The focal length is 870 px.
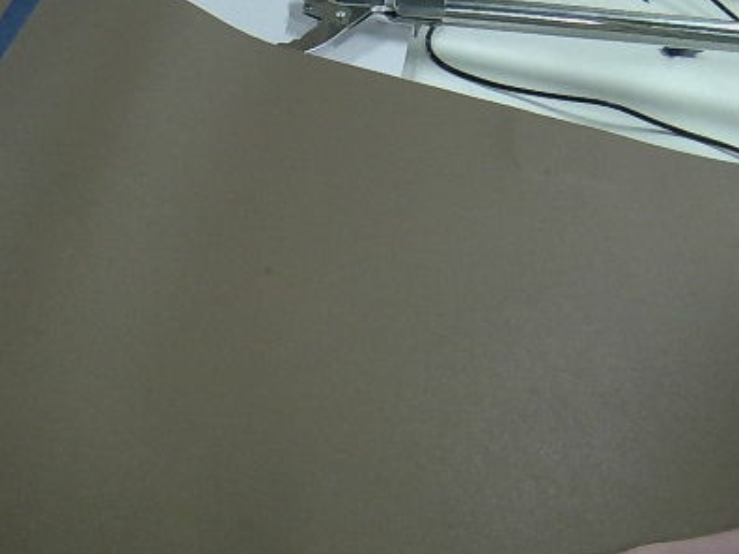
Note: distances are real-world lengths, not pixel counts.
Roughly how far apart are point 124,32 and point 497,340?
0.616 ft

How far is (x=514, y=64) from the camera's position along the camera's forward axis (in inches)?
22.49

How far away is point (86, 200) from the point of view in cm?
28.3

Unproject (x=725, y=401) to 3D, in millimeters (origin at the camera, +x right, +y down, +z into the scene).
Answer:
(117, 41, 295)

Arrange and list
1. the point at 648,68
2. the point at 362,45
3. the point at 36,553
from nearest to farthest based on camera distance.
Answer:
the point at 36,553 < the point at 362,45 < the point at 648,68

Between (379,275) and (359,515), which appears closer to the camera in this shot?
(359,515)

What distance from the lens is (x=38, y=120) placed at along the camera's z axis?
300 millimetres

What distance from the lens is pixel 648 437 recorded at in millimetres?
278

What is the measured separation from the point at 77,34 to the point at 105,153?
0.215 feet

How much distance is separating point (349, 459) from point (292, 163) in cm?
11.8

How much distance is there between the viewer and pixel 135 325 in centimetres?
25.8

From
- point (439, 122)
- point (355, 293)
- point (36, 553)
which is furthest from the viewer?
point (439, 122)

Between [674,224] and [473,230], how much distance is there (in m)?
0.084

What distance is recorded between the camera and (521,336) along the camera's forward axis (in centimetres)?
29.1

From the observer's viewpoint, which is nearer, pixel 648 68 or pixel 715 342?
pixel 715 342

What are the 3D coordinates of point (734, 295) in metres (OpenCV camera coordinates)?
(0.132, 0.007, 0.327)

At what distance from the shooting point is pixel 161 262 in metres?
0.275

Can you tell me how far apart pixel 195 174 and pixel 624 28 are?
1.143 feet

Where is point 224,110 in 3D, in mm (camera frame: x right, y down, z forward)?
(-54, -62, 325)

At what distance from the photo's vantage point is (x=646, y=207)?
34.7 cm

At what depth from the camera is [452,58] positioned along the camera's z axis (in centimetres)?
55.9

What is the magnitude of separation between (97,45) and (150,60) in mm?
21

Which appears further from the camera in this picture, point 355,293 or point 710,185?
point 710,185
